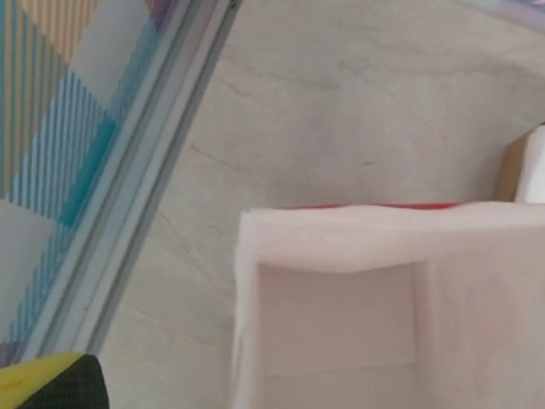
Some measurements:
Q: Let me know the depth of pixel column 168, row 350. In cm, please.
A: About 39.6 cm
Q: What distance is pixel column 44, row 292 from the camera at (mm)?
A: About 438 mm
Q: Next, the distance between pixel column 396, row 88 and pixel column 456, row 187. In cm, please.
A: About 8.9 cm
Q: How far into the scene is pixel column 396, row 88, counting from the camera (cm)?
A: About 42.9 cm
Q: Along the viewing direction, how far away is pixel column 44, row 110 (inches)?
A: About 13.5 in
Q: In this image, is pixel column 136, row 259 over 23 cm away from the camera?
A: Yep
